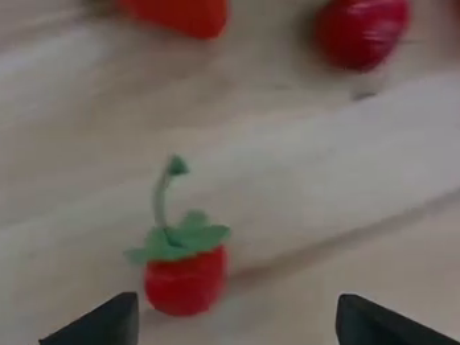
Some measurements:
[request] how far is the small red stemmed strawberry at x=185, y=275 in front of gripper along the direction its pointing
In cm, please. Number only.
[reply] 0.9
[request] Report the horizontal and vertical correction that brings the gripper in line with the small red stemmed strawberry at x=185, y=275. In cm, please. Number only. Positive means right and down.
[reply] -1.4, -0.6
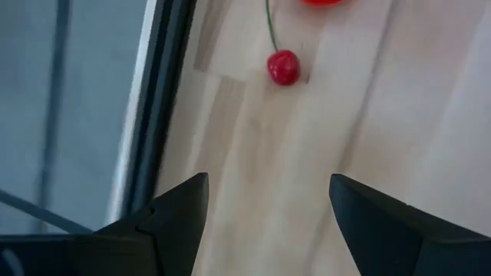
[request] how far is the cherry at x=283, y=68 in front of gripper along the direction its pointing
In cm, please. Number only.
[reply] 7.0
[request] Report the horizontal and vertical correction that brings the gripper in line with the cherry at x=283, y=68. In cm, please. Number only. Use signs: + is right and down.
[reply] 1.3, -4.4
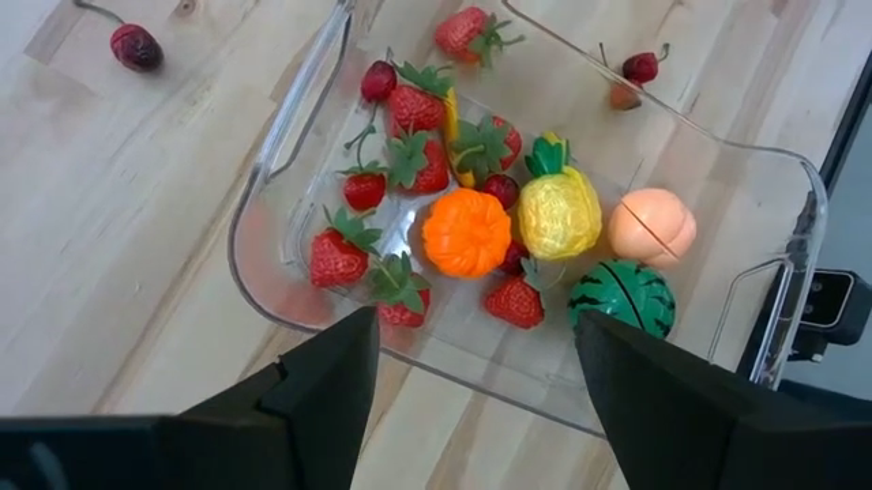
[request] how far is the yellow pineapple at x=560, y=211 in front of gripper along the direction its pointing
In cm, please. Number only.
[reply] 14.5
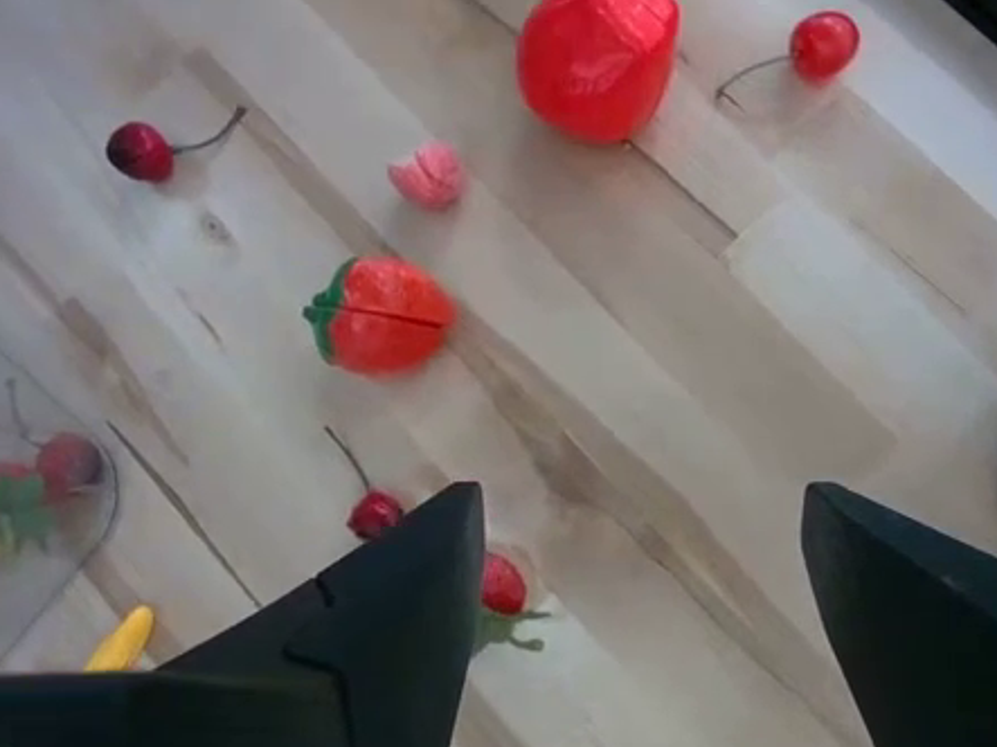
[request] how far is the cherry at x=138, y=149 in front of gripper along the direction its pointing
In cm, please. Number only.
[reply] 20.5
